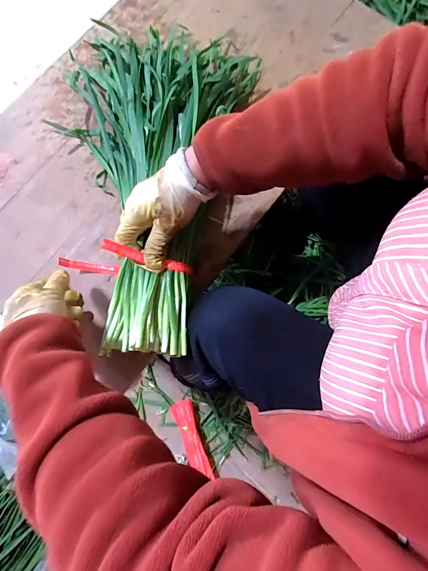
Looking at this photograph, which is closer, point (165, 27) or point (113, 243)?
point (113, 243)

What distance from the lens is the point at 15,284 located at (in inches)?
16.72

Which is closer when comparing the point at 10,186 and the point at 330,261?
the point at 10,186

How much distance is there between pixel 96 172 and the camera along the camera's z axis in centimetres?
45.5

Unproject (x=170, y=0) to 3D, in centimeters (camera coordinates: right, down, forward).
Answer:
(-7.5, -48.8, 50.7)

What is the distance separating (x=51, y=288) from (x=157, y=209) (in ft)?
0.49

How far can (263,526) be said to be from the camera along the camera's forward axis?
164 mm

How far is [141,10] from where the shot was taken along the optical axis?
0.51m

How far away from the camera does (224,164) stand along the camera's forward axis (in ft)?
0.90

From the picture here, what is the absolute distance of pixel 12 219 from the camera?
1.429 feet

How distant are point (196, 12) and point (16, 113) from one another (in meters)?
0.34

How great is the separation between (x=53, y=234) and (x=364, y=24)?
24.42 inches

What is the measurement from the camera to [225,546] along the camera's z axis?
0.16 m

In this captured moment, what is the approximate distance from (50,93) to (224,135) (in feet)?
1.24

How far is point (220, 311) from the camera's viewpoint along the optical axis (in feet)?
1.08

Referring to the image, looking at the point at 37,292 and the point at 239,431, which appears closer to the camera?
the point at 37,292

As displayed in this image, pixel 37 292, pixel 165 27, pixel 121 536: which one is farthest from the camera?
pixel 165 27

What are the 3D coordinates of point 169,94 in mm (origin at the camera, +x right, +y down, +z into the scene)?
(-58, -251, 390)

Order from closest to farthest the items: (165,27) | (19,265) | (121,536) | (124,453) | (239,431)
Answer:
(121,536)
(124,453)
(19,265)
(165,27)
(239,431)

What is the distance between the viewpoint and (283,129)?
26.0 centimetres

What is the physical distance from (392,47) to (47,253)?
1.481ft

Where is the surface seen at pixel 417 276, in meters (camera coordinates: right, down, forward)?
(0.133, -0.006, 0.192)

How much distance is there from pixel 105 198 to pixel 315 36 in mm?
449
